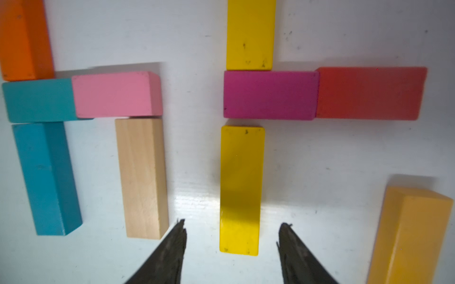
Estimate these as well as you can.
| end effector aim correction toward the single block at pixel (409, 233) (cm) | right 11.8, down 1.3 |
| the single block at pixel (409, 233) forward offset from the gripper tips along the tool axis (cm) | 1.0 |
